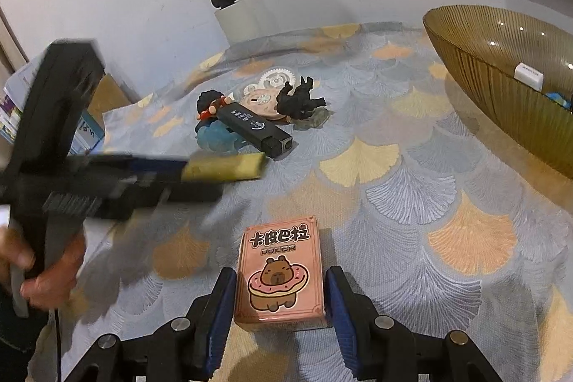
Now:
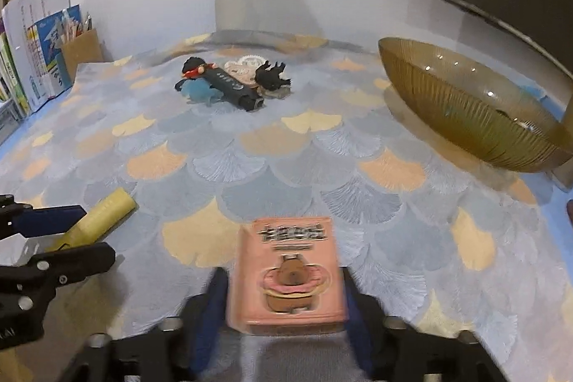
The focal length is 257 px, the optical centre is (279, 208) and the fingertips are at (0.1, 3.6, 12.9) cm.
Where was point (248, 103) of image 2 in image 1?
[273, 148]
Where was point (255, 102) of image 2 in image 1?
[281, 145]
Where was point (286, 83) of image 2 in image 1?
[320, 104]
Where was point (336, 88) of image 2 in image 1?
[386, 93]
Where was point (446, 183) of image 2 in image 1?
[540, 242]
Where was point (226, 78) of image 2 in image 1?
[243, 116]
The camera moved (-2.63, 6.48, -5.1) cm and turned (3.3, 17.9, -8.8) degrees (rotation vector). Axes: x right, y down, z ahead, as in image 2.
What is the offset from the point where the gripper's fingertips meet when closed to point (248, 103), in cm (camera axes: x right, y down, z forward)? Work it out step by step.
Same point in image 1: (273, 148)
Lens distortion: too large to triangulate
Depth ≈ 23.6 cm
Right of the camera ≈ -3.0 cm
Down from the camera ≈ -10.3 cm
From the fingertips = (right, down, depth) − fingertips = (-3.0, -10.3, 23.6) − (0.1, 3.6, 12.9) = (-3.1, -13.9, 10.7) cm
Between the fingers? no
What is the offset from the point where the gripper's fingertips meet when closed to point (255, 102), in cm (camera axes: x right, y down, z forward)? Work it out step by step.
Same point in image 1: (281, 145)
Lens distortion: too large to triangulate
Depth ≈ 24.0 cm
Right of the camera ≈ -2.4 cm
Down from the camera ≈ -10.5 cm
From the fingertips = (right, down, depth) − fingertips = (-2.4, -10.5, 24.0) − (0.1, 3.6, 12.9) = (-2.5, -14.1, 11.1) cm
Between the fingers? no
